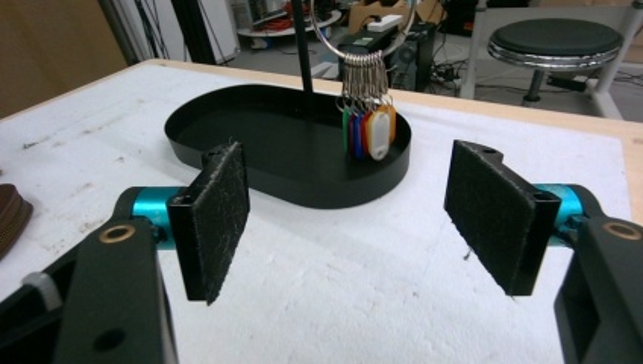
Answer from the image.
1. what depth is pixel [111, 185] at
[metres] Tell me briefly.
Roughly 0.354 m.
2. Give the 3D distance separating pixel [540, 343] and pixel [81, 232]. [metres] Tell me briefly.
My estimate is 0.367 m.
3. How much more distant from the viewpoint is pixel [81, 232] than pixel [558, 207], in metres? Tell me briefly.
It's 0.231 m deeper.
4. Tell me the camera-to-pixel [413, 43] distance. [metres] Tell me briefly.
I'd estimate 1.598 m.
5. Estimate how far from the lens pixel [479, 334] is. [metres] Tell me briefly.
Close to 0.194 m.
